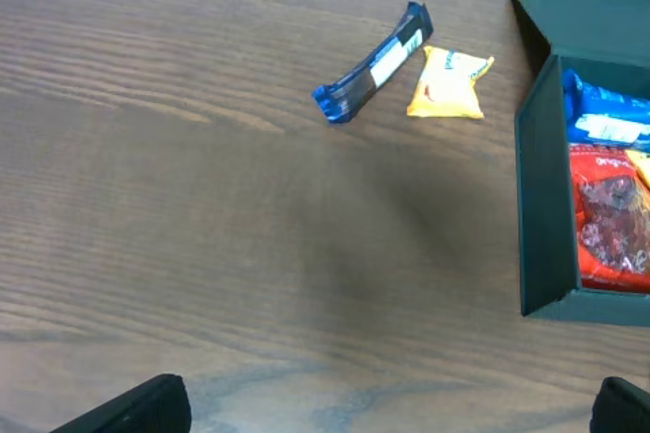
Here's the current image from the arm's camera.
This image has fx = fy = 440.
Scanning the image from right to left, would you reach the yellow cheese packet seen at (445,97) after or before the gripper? Before
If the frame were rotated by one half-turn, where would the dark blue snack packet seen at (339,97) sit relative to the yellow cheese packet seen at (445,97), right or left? Right
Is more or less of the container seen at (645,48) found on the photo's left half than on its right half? Less
